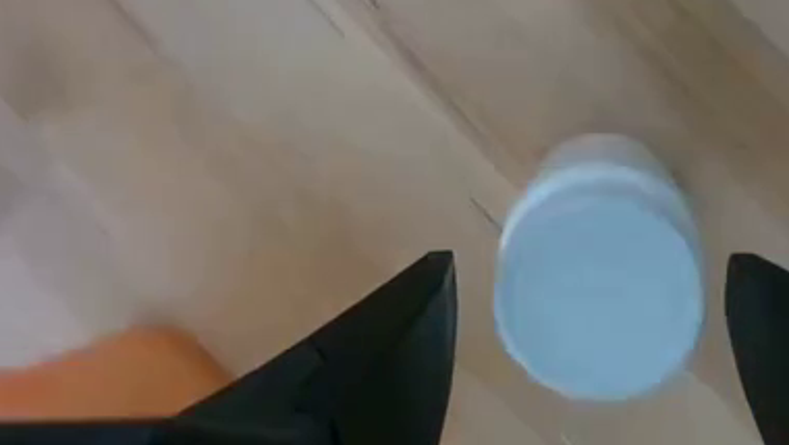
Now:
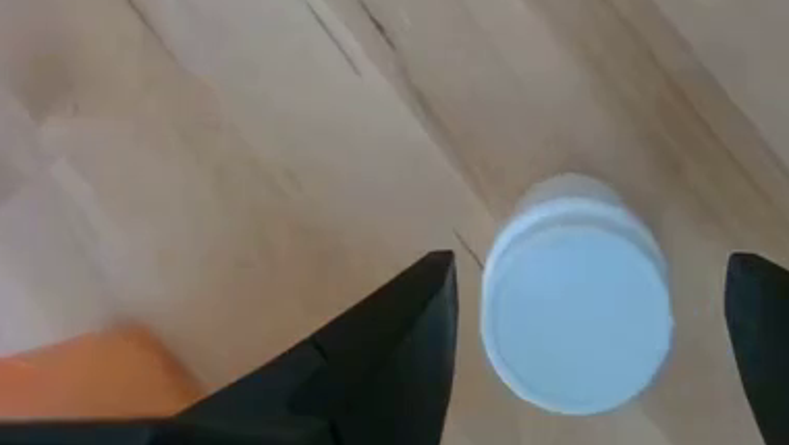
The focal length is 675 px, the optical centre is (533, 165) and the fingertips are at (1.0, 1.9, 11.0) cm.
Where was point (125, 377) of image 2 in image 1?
[149, 379]
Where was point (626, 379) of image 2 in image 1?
[653, 363]
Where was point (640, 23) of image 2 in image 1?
out of view
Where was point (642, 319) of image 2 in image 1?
[667, 289]
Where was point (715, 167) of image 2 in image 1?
[749, 107]
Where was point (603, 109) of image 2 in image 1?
[616, 54]
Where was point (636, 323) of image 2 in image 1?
[660, 294]
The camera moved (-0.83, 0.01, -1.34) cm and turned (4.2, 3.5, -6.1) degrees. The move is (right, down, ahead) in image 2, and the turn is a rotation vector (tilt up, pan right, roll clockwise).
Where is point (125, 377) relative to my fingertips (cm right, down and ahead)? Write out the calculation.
Match in image 1: (149, 379)
Lens distortion: small
Corrected for the turn = (149, 379) rotated by (-4.2, -3.5, 6.1) degrees = (57, 397)
Disparity in x = 57 - 125 = -68 px
Pixels from centre = 57 - 533 = -476 px
Depth = (focal length * move right - pixels from centre * move ahead) / disparity = (675 * (-0.83) - (-476) * (-1.34)) / (-68) = (-560.25 - 637.84) / (-68) = -1198.09 / (-68) = 17.6 cm
Right of the camera ~ -10.8 cm
Down from the camera ~ 5.6 cm
From the fingertips = (right, down, depth) - fingertips = (-10.8, 5.6, 17.6) - (1.0, 1.9, 11.0) = (-11.8, 3.7, 6.6) cm
Between the fingers? no
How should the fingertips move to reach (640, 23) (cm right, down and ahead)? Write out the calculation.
Match in image 1: out of view, so can't triangulate
Depth ~ 19.9 cm
Right of the camera = (x - centre x) * depth / focal length = (640 - 533) * 19.9 / 675 = 3.2 cm
Down from the camera = (y - centre y) * depth / focal length = (23 - 165) * 19.9 / 675 = -4.2 cm
From the fingertips = (right, down, depth) - fingertips = (3.2, -4.2, 19.9) - (1.0, 1.9, 11.0) = (2.2, -6.1, 8.9) cm
Between the fingers? no
